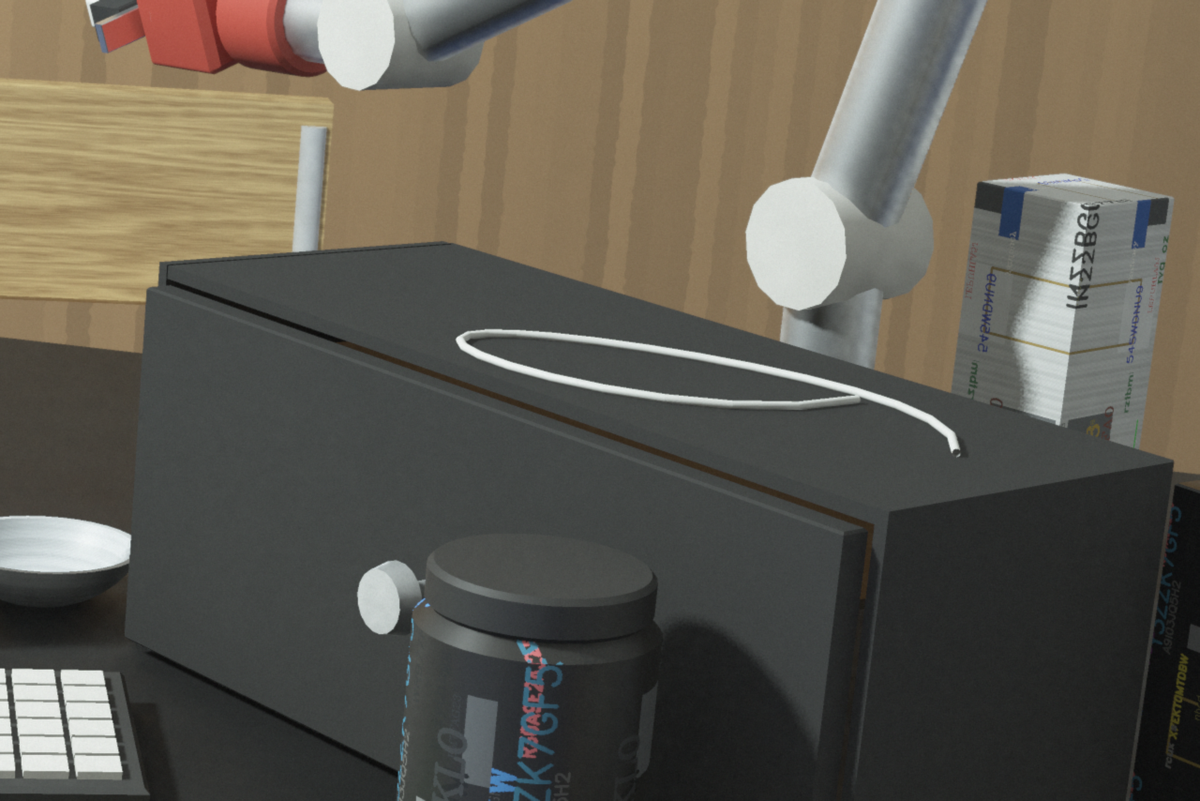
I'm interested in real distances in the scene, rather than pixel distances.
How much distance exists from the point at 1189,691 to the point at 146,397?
0.438 m

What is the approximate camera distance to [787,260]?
144.9 cm

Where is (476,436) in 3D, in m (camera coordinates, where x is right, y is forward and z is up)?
(-0.045, 1.119, -0.013)

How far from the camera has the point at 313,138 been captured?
338.1cm

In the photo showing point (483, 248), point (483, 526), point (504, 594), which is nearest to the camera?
point (504, 594)

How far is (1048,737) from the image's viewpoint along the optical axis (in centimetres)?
108.5

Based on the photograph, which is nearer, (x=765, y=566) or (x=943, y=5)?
(x=765, y=566)

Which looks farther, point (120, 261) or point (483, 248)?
point (483, 248)

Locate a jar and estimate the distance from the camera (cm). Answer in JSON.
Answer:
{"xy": [531, 673], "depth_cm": 96.9}

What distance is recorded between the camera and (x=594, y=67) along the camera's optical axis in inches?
174.06

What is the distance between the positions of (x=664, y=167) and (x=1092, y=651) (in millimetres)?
3420

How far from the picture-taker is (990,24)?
14.936 ft

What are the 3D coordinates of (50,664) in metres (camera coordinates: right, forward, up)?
(-0.226, 1.272, -0.109)

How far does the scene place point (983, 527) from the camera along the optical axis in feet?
3.381

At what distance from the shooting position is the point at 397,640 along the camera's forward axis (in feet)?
3.814

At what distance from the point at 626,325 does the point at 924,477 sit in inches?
8.88

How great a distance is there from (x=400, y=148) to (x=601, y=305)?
313.6cm

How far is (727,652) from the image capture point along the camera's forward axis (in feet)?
3.399
